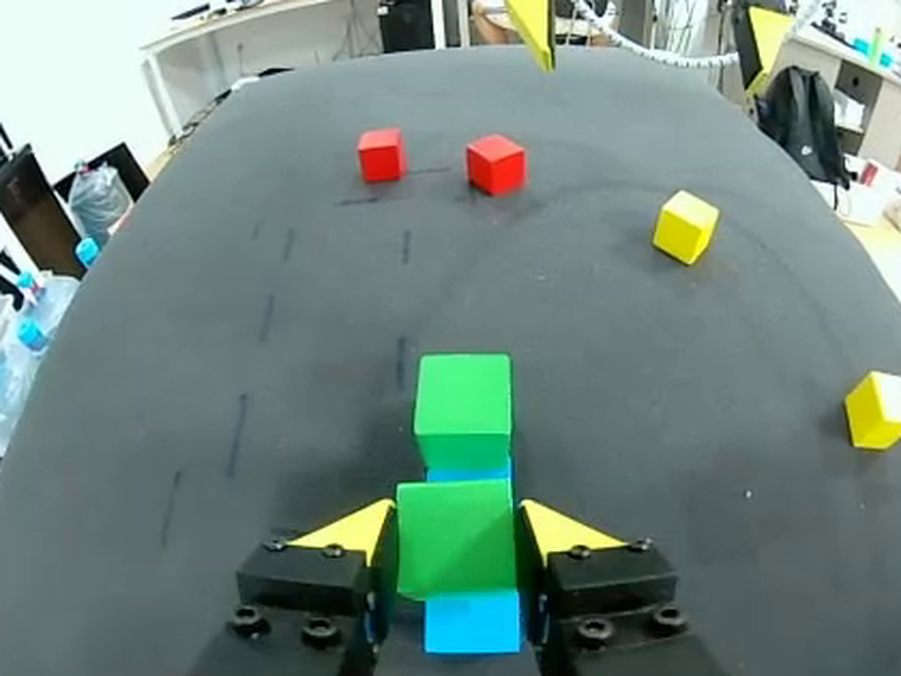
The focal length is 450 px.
Between the red cube at (494, 159) and the green cube at (458, 528), the object deeper in the scene is the red cube.
The range from the camera to the yellow cube at (685, 228) is 10 inches.
